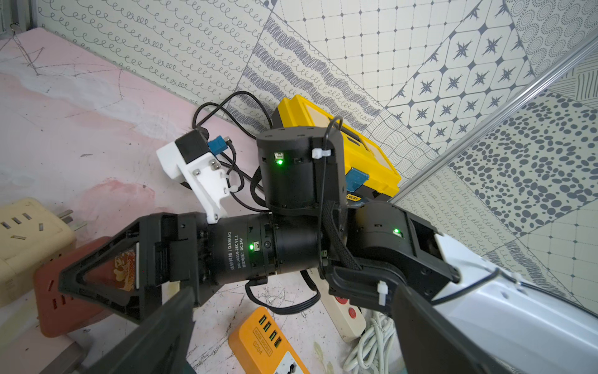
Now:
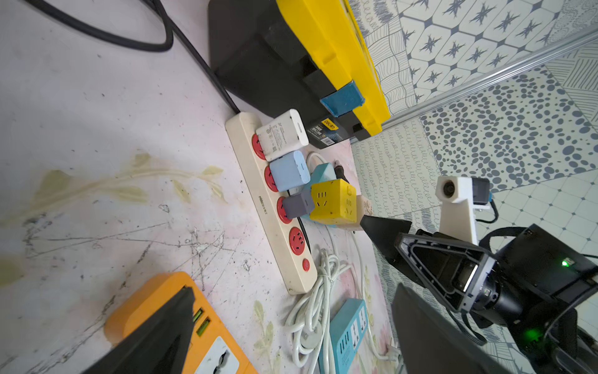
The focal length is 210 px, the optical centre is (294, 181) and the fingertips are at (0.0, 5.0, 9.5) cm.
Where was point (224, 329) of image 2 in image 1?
[291, 348]
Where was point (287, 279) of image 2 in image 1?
[339, 326]
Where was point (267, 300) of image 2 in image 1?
[324, 343]
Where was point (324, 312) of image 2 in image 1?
[380, 359]
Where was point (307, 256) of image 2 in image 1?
[352, 306]
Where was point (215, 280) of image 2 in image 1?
[282, 321]
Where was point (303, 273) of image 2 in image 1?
[350, 320]
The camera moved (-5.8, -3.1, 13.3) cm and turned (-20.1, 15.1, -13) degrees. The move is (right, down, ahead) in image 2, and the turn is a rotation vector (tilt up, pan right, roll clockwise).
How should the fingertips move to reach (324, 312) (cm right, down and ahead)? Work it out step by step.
Same point in image 1: (380, 359)
Lens distortion: small
Without the rotation = (380, 359) rotated by (20.1, -15.1, 13) degrees = (286, 259)
Disparity in y = 259 − 312 = -53 px
Pixels from centre = 259 − 181 = 78 px
Depth = (focal length × move down − pixels from centre × move ahead) ÷ disparity = (210 × (-3.1) − 78 × 13.3) ÷ (-53) = (-651 − 1037.4) ÷ (-53) = -1688.4 ÷ (-53) = 31.9 cm
Right of the camera ≈ 4.5 cm
Down from the camera ≈ 18.6 cm
From the fingertips = (right, down, depth) − fingertips = (4.5, 18.6, 31.9) − (0.0, 5.0, 9.5) = (4.5, 13.6, 22.4) cm
Would the fingertips close on that exact spot? no
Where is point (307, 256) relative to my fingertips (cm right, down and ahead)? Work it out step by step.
Same point in image 1: (352, 306)
Lens distortion: small, but non-square pixels can throw off triangulation
Estimated depth ≈ 31.3 cm
Right of the camera ≈ 1.8 cm
Down from the camera ≈ 10.4 cm
From the fingertips = (right, down, depth) − fingertips = (1.8, 10.4, 31.3) − (0.0, 5.0, 9.5) = (1.8, 5.4, 21.8) cm
Would the fingertips close on that exact spot? no
